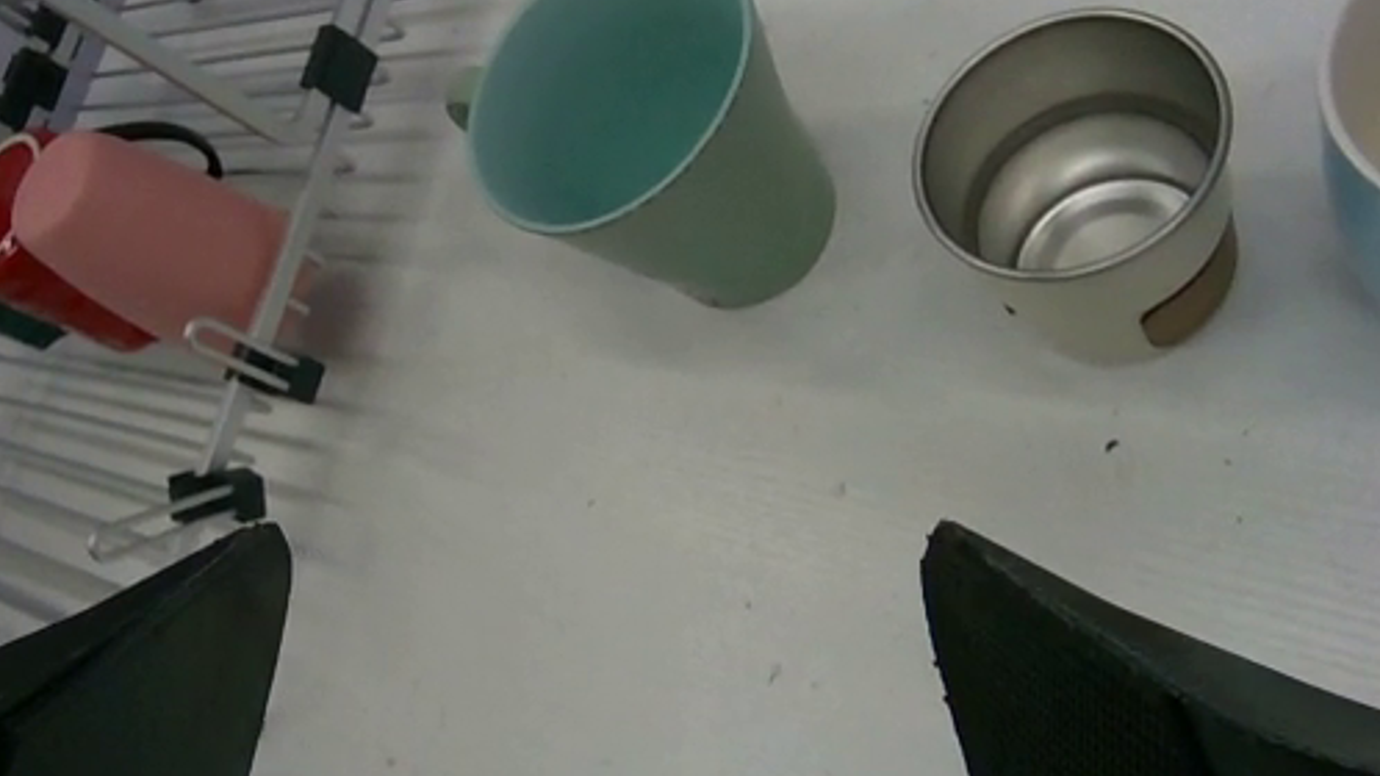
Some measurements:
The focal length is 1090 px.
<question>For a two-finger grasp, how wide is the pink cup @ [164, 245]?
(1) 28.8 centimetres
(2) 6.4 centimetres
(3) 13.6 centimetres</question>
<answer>2</answer>
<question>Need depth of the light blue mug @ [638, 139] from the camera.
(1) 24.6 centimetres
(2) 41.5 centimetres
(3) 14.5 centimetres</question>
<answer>2</answer>
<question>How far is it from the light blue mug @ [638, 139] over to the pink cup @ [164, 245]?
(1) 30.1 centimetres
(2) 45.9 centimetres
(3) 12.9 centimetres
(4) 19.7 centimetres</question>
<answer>4</answer>
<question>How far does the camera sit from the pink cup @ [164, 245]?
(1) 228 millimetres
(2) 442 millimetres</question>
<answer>2</answer>
